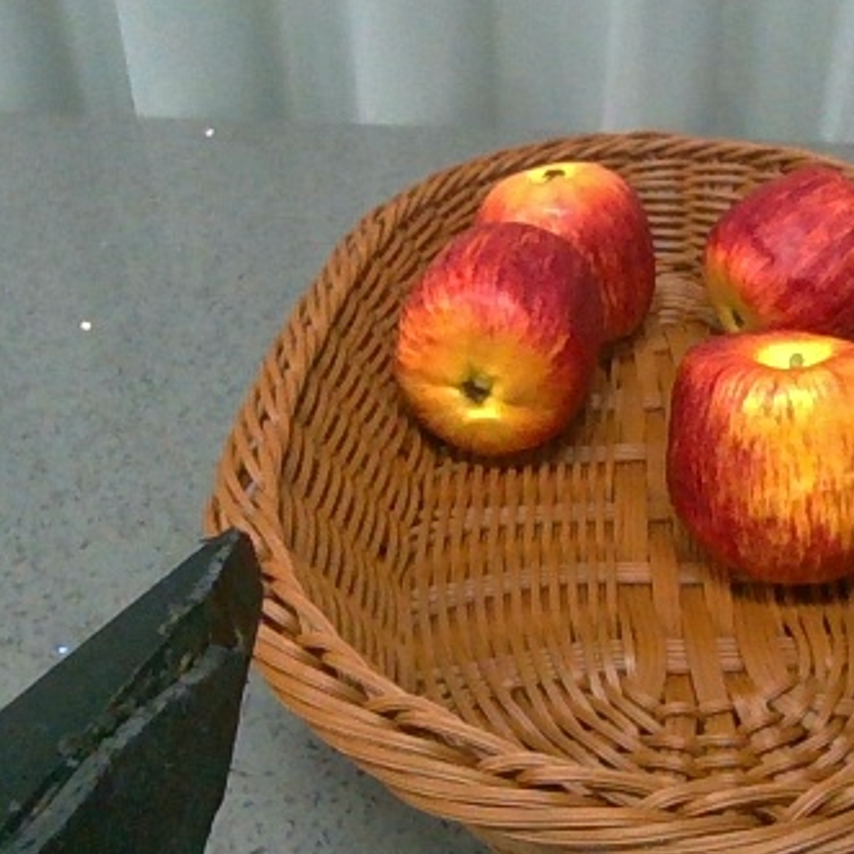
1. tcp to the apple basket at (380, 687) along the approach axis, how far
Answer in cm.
around 5.3 cm
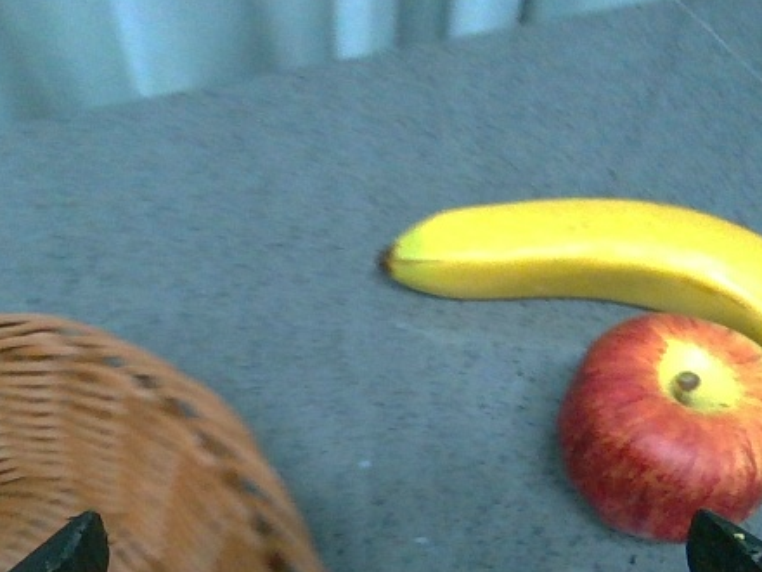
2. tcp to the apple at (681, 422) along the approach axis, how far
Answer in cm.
around 8.8 cm
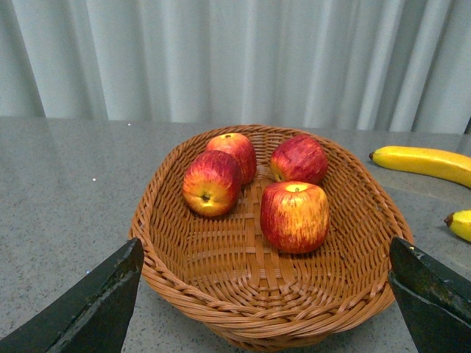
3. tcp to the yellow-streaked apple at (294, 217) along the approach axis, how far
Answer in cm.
around 13.2 cm
